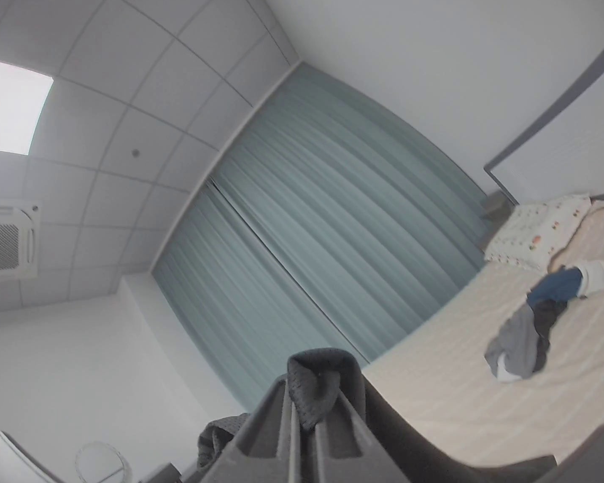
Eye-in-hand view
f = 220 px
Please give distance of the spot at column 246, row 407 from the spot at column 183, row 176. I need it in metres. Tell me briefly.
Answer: ~2.77 meters
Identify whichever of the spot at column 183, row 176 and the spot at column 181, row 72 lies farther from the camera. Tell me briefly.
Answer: The spot at column 183, row 176 is deeper.
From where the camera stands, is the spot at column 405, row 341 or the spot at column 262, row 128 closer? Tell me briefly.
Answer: The spot at column 405, row 341 is nearer.
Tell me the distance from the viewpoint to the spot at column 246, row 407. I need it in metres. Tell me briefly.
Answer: That's 2.12 meters.
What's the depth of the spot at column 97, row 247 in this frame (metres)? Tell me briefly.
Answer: Depth: 1.81 meters.
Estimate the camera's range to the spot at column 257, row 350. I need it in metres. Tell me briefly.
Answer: Close to 2.09 meters.
